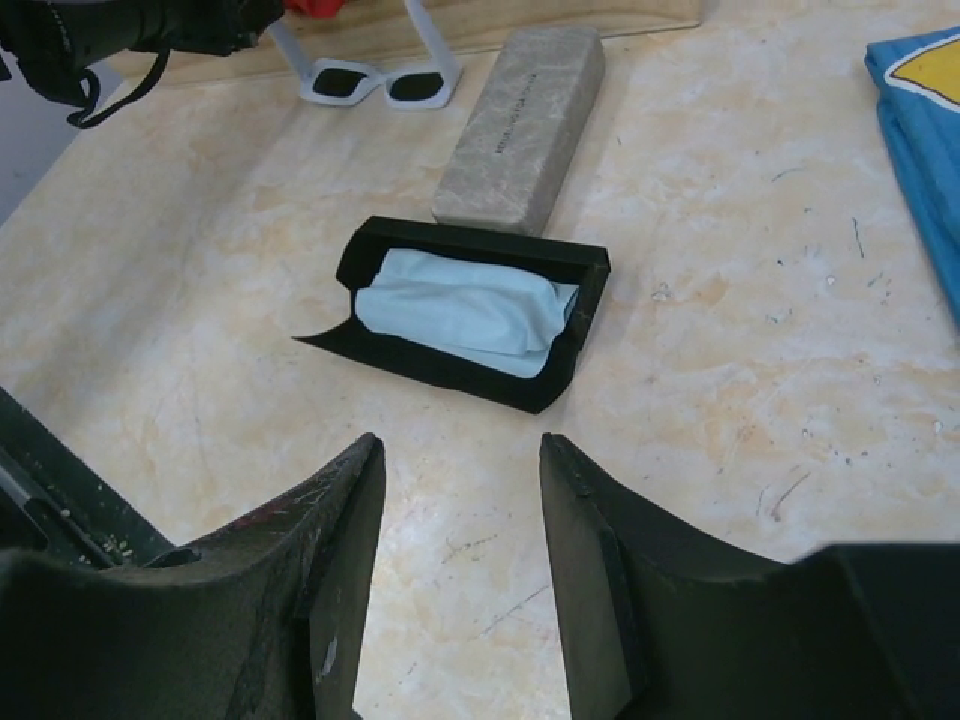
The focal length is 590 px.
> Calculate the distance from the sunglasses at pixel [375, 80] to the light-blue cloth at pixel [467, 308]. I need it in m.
My estimate is 0.258m.
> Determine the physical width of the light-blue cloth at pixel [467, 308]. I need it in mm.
It's about 59mm across.
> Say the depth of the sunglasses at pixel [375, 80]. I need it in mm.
Close to 486mm.
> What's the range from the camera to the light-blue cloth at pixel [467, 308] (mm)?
Approximately 347mm.
